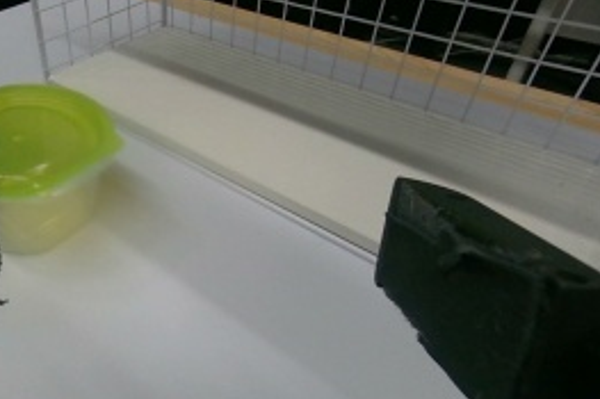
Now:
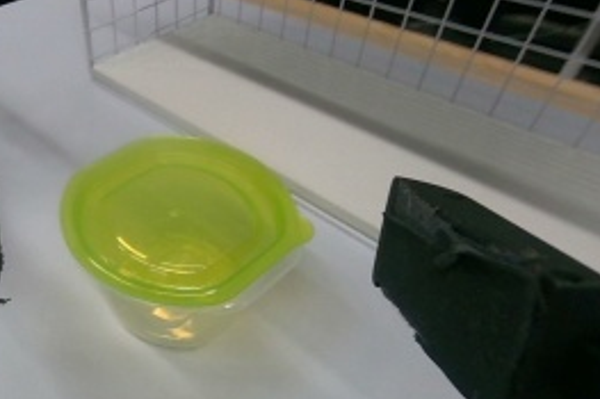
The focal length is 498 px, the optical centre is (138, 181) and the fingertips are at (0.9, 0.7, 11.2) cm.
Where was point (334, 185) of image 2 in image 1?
[289, 182]
